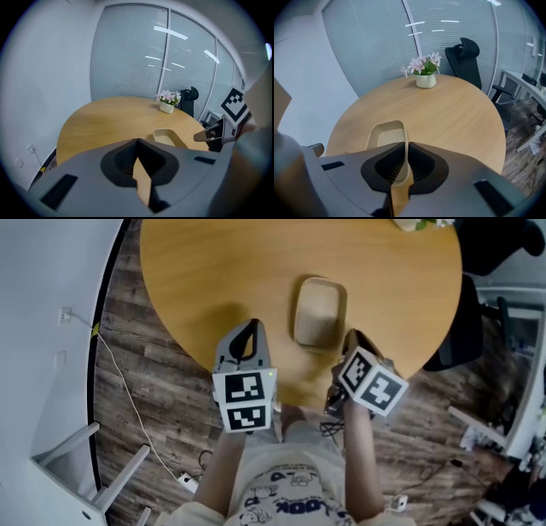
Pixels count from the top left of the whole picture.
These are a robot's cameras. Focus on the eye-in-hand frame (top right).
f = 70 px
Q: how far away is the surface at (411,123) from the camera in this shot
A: 9.5 inches.
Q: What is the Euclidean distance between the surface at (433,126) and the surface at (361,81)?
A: 35.5 inches.
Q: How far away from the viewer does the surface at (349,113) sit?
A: 15.4 inches.
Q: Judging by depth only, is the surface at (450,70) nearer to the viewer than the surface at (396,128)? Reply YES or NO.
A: NO.
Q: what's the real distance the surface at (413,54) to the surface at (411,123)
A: 23.9 inches.
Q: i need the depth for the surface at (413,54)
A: 20.6 inches.
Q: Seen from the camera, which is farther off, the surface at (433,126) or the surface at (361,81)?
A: The surface at (361,81).
